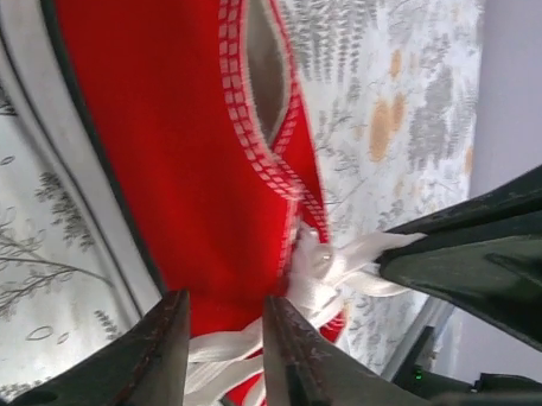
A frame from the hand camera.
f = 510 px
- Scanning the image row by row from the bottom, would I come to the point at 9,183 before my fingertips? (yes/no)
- no
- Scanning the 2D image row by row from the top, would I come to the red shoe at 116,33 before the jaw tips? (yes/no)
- yes
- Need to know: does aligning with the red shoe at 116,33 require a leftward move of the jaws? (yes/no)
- yes
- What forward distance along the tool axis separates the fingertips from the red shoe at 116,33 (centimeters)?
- approximately 3.0 centimeters
